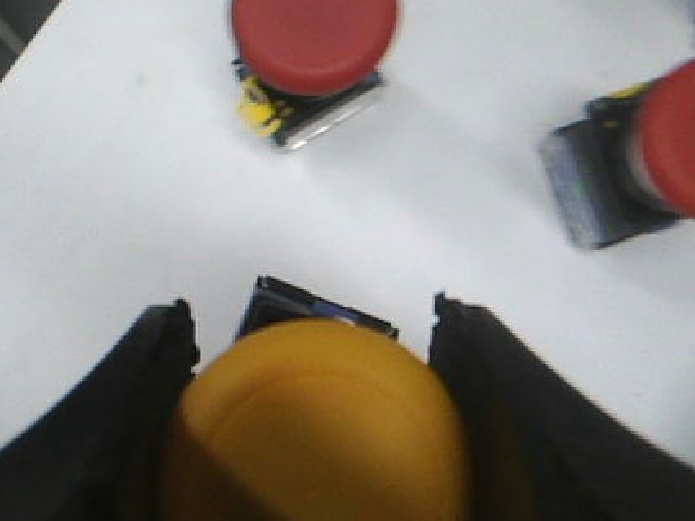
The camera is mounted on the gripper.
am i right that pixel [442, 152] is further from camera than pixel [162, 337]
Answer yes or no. yes
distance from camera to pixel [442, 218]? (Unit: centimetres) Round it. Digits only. 25
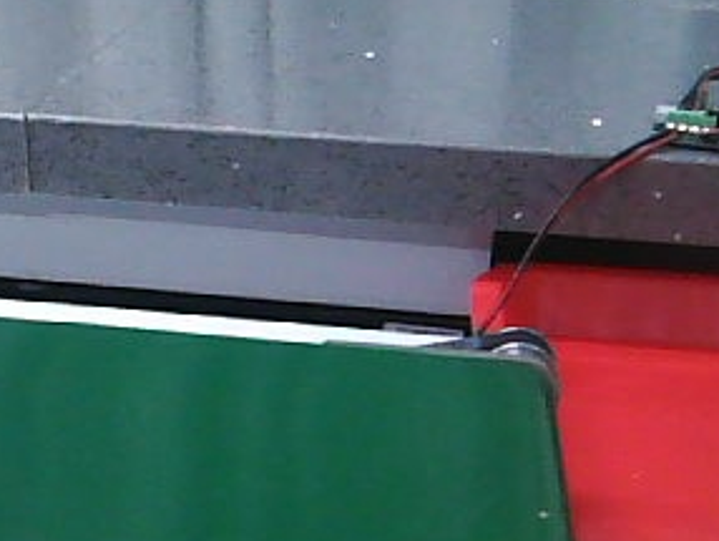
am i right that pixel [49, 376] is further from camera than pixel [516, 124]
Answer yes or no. no
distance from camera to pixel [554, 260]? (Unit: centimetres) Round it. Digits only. 59
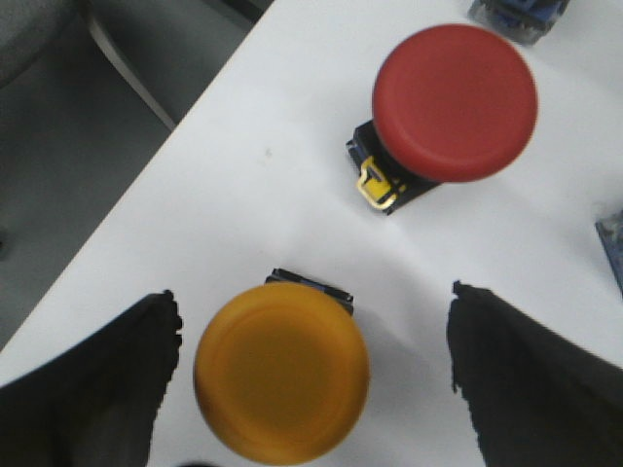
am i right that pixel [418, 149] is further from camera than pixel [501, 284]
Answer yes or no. no
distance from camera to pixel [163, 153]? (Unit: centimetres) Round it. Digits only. 19
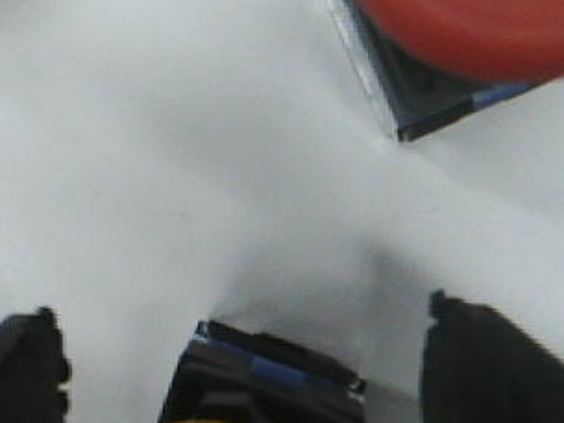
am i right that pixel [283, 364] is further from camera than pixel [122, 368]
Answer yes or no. no
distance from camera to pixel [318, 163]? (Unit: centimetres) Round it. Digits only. 17
